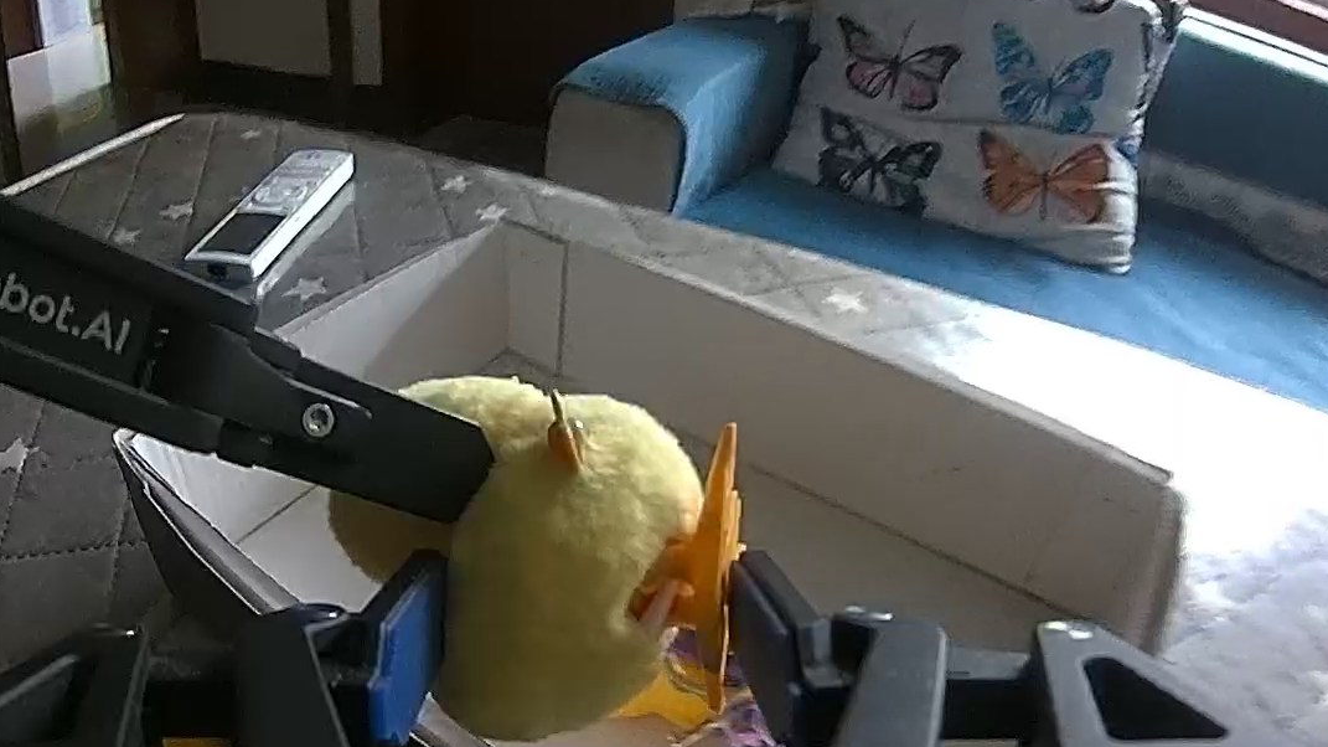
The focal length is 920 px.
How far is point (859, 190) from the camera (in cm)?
142.2
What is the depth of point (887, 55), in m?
1.431
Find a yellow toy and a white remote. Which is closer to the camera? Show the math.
Yellow toy: at (590, 544), depth: about 13.6 cm
White remote: at (280, 209), depth: about 52.6 cm
Comparison: 13.6 < 52.6
Closer: yellow toy
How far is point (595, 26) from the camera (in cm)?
228.1
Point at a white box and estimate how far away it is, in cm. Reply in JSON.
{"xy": [900, 488], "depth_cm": 31.4}
